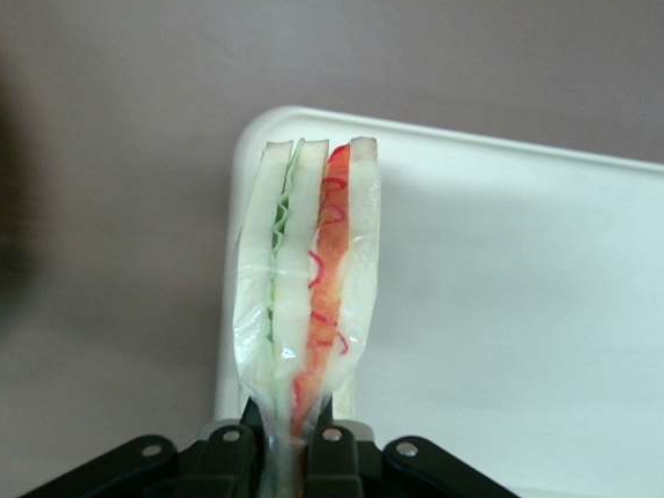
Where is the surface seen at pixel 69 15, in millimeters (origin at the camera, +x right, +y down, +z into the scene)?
(-140, -125, 239)

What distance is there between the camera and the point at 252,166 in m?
0.26

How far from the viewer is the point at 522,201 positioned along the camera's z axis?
0.883 feet

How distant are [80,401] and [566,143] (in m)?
0.36

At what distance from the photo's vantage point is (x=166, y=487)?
4.10 inches

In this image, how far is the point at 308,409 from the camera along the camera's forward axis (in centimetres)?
12.2

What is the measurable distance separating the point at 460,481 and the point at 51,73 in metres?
0.28

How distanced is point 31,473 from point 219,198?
0.26 meters

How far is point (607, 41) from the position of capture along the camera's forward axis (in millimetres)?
244

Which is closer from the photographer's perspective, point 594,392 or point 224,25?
point 224,25

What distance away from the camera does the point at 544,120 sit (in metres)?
0.26

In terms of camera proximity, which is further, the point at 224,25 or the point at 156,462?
the point at 224,25

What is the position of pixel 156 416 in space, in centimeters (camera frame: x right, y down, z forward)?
(-12.5, 11.9, 31.5)

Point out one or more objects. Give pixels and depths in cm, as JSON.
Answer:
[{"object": "sandwich", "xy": [308, 275], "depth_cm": 13.0}, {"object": "tray", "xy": [534, 320], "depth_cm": 29.3}]

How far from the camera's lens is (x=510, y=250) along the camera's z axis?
10.96 inches

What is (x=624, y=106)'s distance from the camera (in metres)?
0.25

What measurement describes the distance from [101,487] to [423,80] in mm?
235
